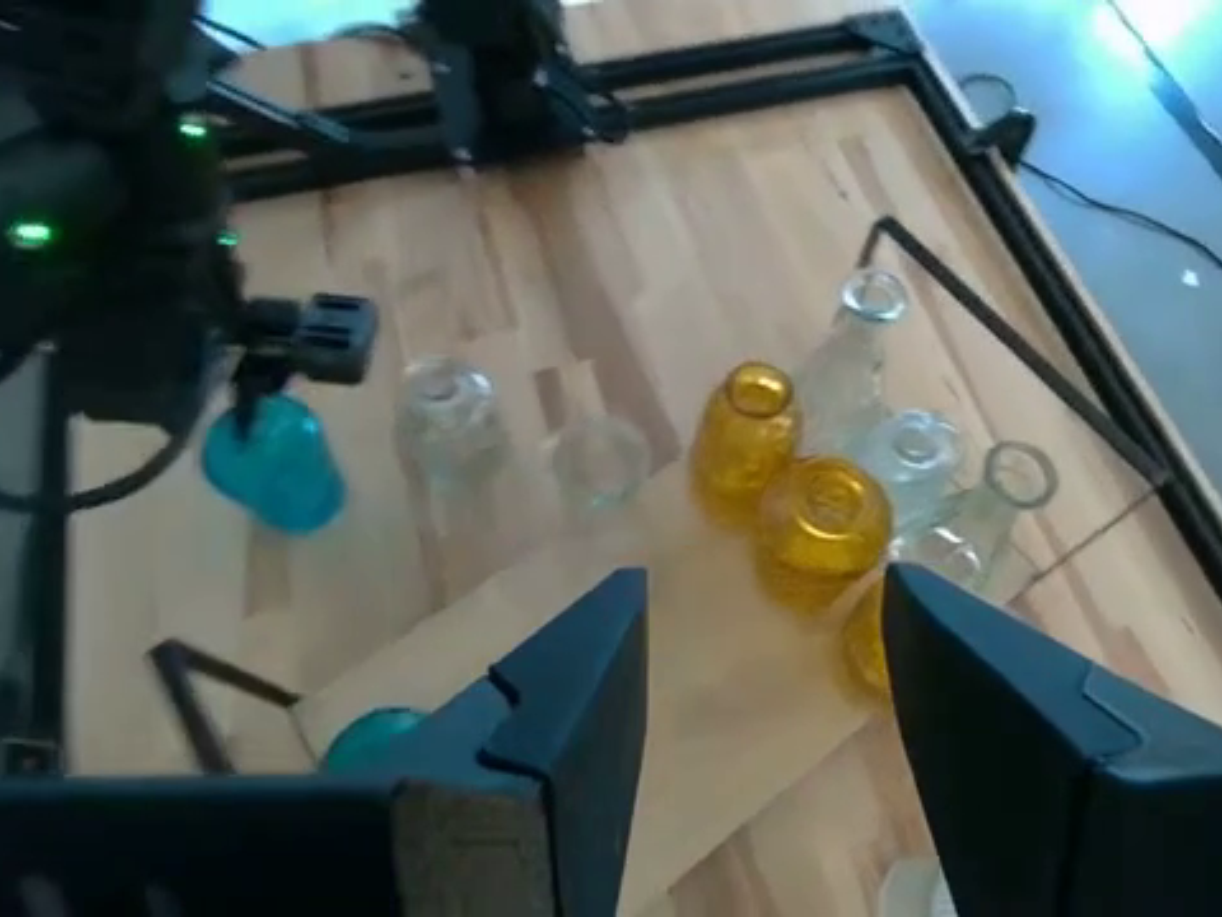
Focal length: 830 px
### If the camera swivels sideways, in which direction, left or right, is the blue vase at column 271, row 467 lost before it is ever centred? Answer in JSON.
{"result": "right"}

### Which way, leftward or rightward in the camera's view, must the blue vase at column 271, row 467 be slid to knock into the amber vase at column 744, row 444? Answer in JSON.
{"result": "rightward"}

